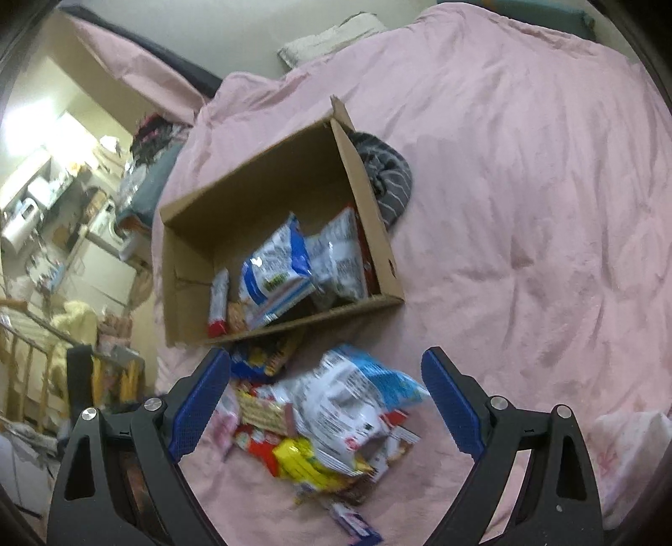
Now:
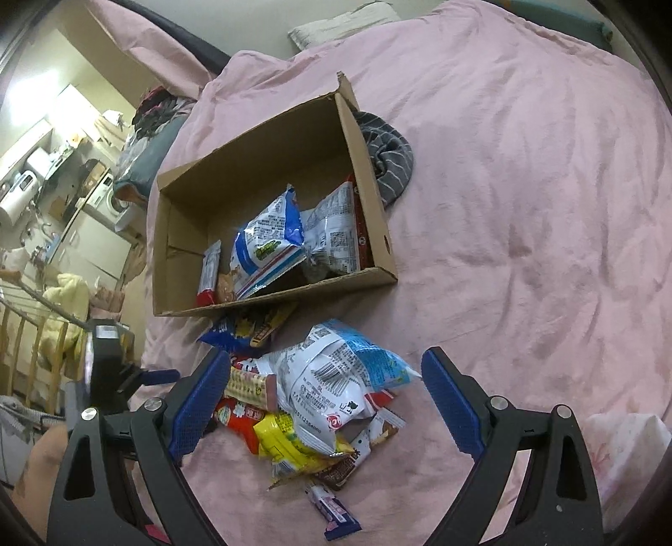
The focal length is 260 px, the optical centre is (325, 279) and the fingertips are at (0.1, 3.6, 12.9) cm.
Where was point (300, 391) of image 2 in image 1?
[317, 417]
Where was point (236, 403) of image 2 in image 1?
[254, 429]
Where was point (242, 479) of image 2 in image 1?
[264, 500]
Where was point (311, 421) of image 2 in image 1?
[329, 444]
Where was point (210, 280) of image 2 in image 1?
[220, 310]
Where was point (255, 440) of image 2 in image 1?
[275, 463]
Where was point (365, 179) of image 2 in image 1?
[366, 203]
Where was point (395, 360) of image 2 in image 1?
[407, 382]
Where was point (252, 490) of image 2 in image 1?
[274, 510]
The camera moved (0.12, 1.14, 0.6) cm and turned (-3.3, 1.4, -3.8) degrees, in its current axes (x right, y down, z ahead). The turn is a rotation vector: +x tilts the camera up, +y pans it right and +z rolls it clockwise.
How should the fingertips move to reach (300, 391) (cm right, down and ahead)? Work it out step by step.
Same point in image 1: (317, 417)
Lens distortion: too large to triangulate
Estimated depth ≈ 16.6 cm
Right of the camera ≈ -1.7 cm
Down from the camera ≈ 7.6 cm
From the fingertips = (right, down, depth) - fingertips = (-1.7, 7.6, 16.6) - (0.1, 3.6, 12.9) = (-1.8, 4.0, 3.7) cm
Is that point where the fingertips would close? no
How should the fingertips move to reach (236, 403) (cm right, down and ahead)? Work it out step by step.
Same point in image 1: (254, 429)
Lens distortion: too large to triangulate
Estimated depth ≈ 23.0 cm
Right of the camera ≈ -9.0 cm
Down from the camera ≈ 12.5 cm
From the fingertips = (right, down, depth) - fingertips = (-9.0, 12.5, 23.0) - (0.1, 3.6, 12.9) = (-9.1, 8.9, 10.1) cm
Is that point where the fingertips would close? no
